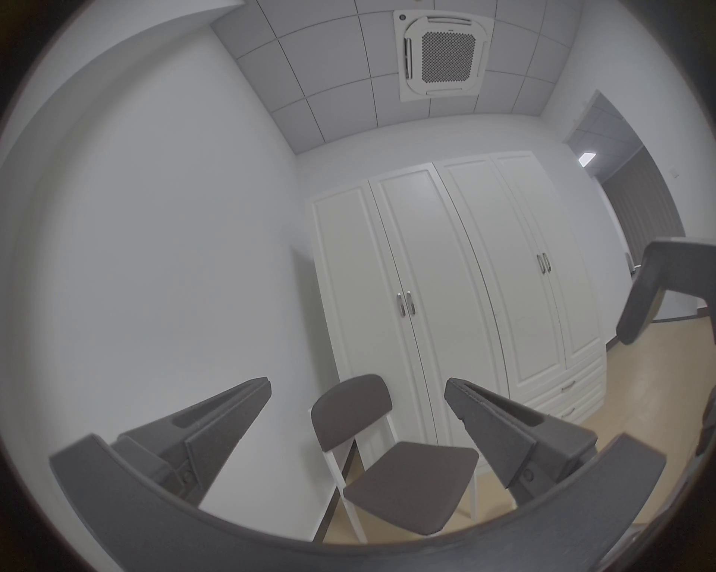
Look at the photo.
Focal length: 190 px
(1) How much more distant from the viewpoint is the surface at column 303, row 260 than the surface at column 437, row 194?
Solution: 50.3 centimeters.
(2) Let me know the depth of the surface at column 454, row 400.
Solution: Maybe 7.8 centimeters.
(3) Tell me which of the surface at column 349, row 387 and the surface at column 402, row 402 sits nearer to the lens.
Solution: That would be the surface at column 349, row 387.
(4) Could you estimate how far the surface at column 518, row 336 is from the camera?
Solution: The surface at column 518, row 336 sits about 75.4 centimeters away.
(5) Can you tell how far the surface at column 212, row 203 is from the camera?
Solution: The surface at column 212, row 203 sits about 61.9 centimeters away.
(6) What is the direct line distance between the surface at column 303, row 260 and the surface at column 402, row 402?
Solution: Around 115.8 centimeters.
(7) Kindly provide the distance between the surface at column 437, row 194 and the surface at column 454, row 400.
Solution: Roughly 109.1 centimeters in a straight line.
